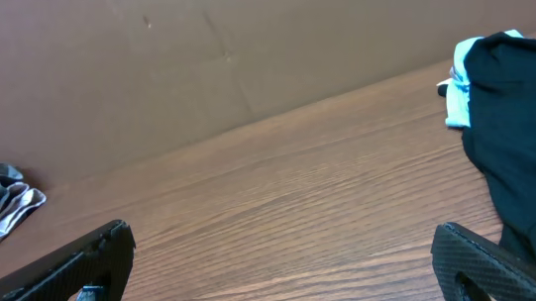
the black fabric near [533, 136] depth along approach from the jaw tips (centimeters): 20.7
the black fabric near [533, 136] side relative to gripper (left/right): right
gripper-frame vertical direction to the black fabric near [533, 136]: down
